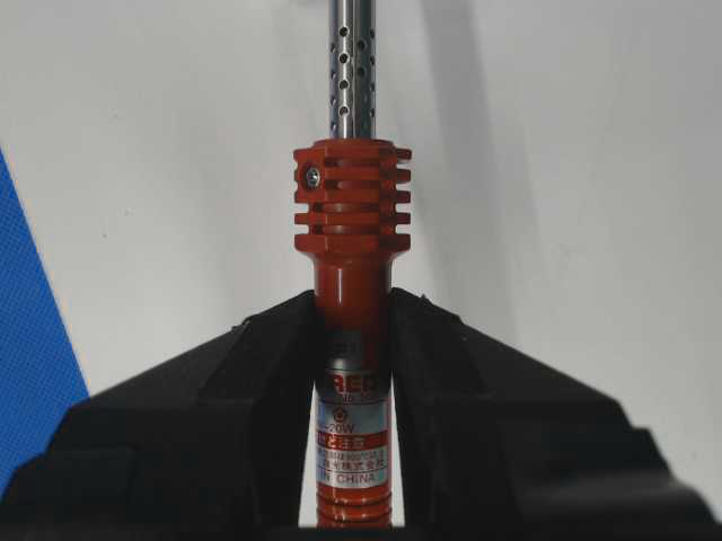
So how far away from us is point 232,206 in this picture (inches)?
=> 7.9
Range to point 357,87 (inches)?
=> 6.0
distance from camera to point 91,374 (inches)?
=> 8.4
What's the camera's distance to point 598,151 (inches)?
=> 7.9
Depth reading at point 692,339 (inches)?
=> 8.6
